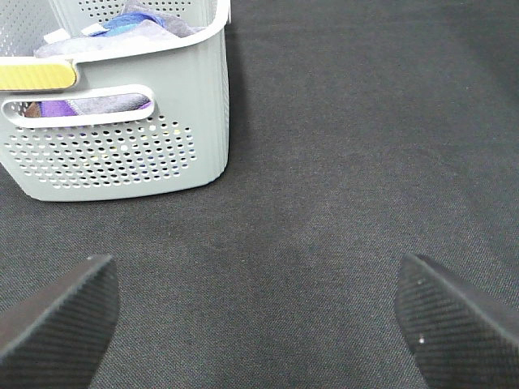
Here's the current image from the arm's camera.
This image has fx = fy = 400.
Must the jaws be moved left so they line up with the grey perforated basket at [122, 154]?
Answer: Yes.
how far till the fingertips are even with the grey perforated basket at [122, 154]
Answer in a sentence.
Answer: The fingertips would draw even with the grey perforated basket at [122, 154] after a forward move of 25.1 cm.
